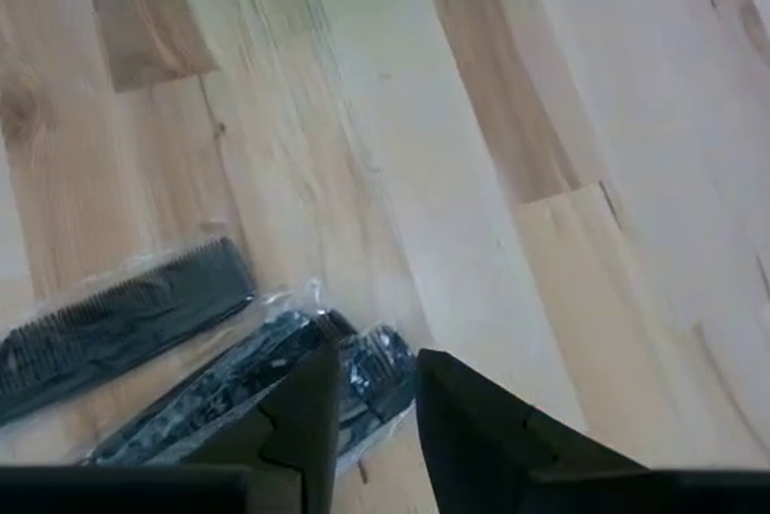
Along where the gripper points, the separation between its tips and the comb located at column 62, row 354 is 2 inches.
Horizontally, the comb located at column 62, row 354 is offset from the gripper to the left.
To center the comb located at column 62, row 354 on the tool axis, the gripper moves 4 inches to the left and 1 inch down.
